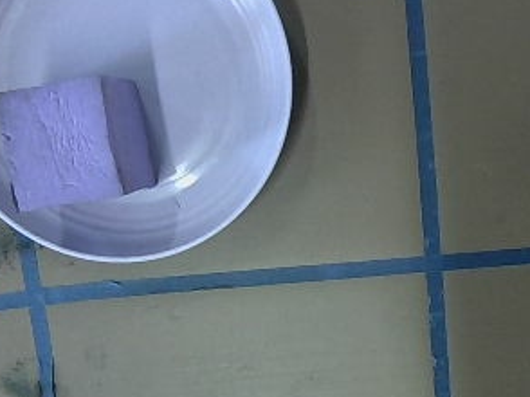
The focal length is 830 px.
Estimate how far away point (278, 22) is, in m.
0.45
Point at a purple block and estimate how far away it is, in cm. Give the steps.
Location: (74, 134)
Edges: (8, 154), (144, 128)
Apparent size = sqrt((144 - 8)^2 + (154 - 128)^2) = 138 px
Real size ≈ 7.2 cm
Distance from the camera = focal length * real size / apparent size = 830 * 7.2 / 138 = 43.3 cm
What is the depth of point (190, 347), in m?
0.50
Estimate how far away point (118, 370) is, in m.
0.50
